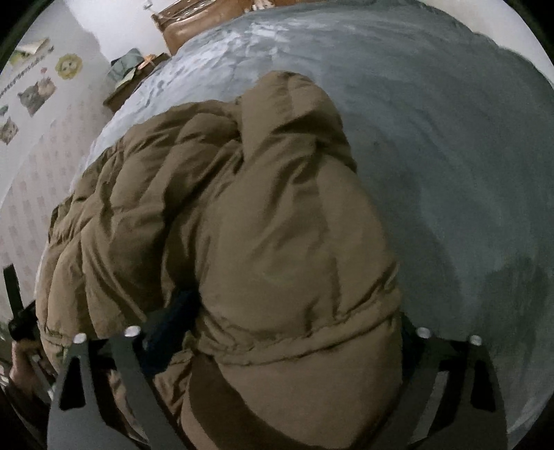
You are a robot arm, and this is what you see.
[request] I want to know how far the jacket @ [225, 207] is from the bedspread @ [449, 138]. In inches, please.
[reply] It comes to 7.4 in.
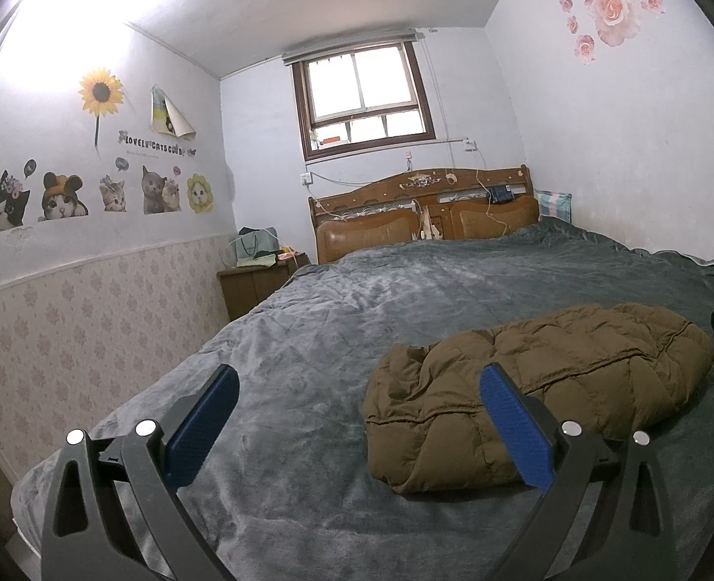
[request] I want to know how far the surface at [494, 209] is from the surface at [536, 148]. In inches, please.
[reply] It comes to 25.0 in.
